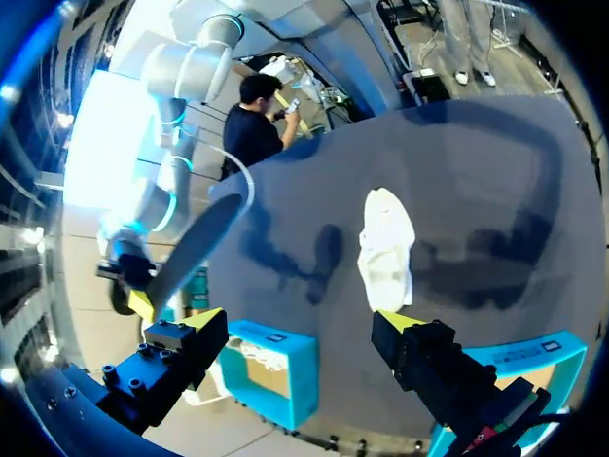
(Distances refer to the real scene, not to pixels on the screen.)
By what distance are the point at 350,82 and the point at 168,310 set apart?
205.0 cm

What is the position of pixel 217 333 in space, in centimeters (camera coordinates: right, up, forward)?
(-4.3, -5.2, 8.6)

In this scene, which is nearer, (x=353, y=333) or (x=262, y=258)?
(x=353, y=333)

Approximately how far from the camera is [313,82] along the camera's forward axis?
1.383 m

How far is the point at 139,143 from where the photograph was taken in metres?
1.068

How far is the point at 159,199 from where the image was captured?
1.175ft

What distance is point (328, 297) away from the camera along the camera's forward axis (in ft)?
1.826

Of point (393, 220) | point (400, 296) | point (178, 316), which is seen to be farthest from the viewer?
point (178, 316)

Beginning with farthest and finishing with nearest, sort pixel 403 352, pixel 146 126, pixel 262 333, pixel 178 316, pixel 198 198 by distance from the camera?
pixel 198 198, pixel 178 316, pixel 146 126, pixel 262 333, pixel 403 352

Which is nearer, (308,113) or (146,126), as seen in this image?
(146,126)

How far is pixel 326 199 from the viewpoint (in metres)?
0.600

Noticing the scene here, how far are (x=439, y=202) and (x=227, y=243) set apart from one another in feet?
2.718

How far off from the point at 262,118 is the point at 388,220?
95.7 cm

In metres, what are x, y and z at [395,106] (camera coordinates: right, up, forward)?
(0.446, 0.599, 0.808)

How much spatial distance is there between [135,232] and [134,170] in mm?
1714

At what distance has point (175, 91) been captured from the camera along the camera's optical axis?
0.275m

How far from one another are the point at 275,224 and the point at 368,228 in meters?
0.374

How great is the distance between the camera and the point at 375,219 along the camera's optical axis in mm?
419

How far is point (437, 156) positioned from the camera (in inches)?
16.31

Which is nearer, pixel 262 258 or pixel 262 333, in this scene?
pixel 262 333

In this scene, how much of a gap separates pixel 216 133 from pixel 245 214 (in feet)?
6.154

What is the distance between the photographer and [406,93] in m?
0.971

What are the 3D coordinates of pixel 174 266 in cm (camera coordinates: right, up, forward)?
(-16.3, -4.7, 21.8)
